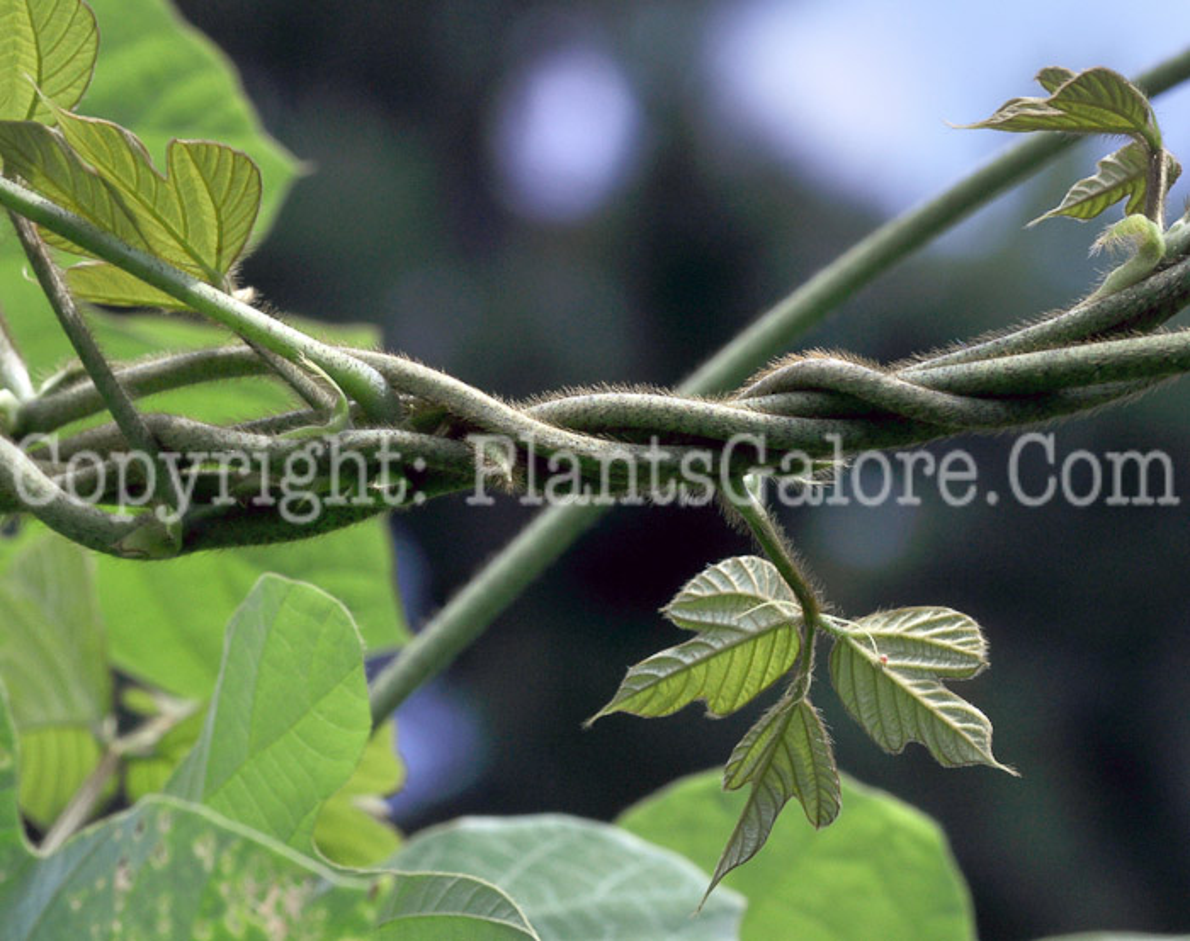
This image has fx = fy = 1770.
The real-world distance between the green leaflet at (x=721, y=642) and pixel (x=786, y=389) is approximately 4.7 cm.
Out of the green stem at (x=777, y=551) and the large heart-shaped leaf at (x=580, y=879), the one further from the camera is the large heart-shaped leaf.
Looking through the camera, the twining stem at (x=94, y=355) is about 30.2 cm away.
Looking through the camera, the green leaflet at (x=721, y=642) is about 30.7 cm away.
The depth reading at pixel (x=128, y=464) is 30.5 cm.
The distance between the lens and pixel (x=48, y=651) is 56.3 cm.
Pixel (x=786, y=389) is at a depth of 29.2 cm.
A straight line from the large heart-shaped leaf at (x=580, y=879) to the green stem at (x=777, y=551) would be 16.8 cm long.
